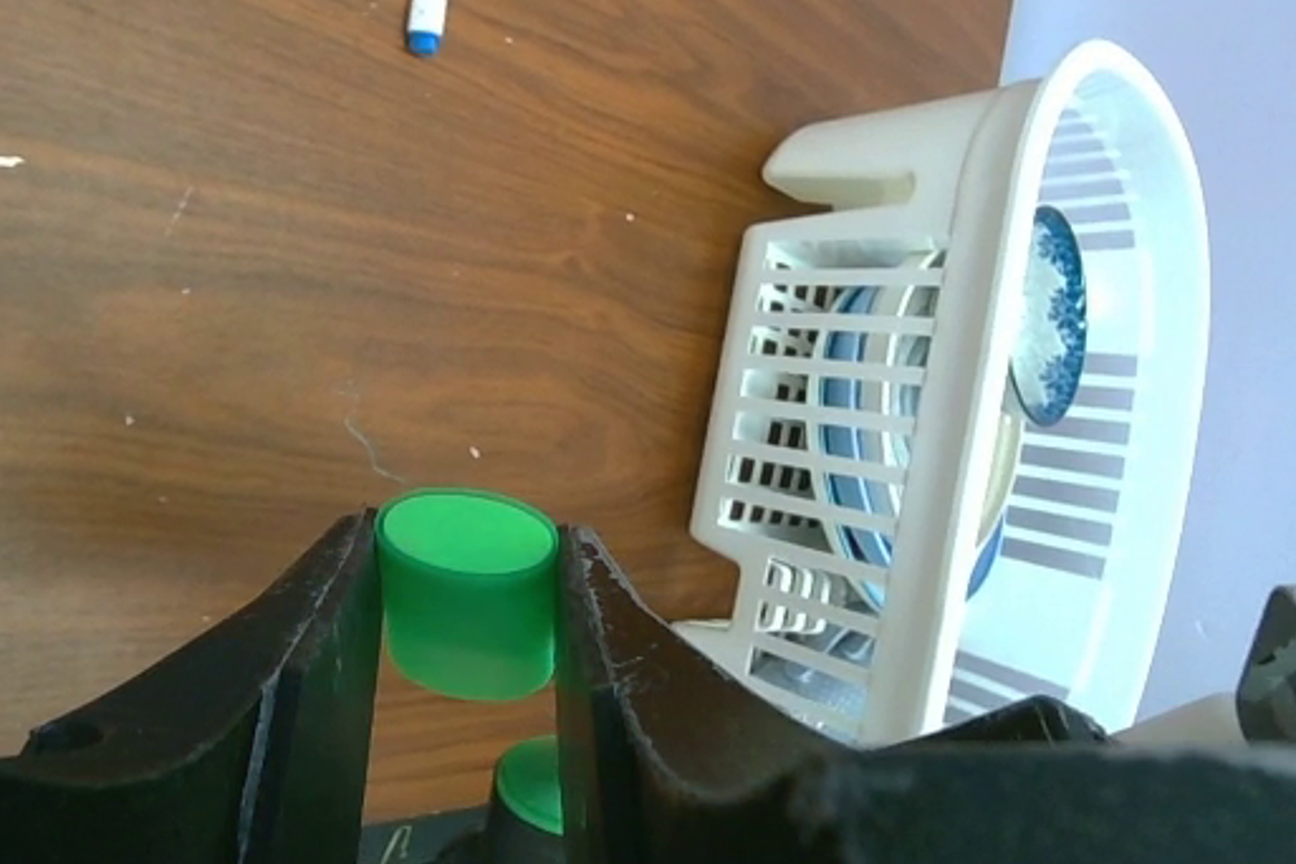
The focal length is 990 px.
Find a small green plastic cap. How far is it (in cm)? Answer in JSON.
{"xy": [463, 554], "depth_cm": 13.3}
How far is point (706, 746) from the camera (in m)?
0.071
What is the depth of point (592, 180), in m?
0.455
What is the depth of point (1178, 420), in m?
0.607
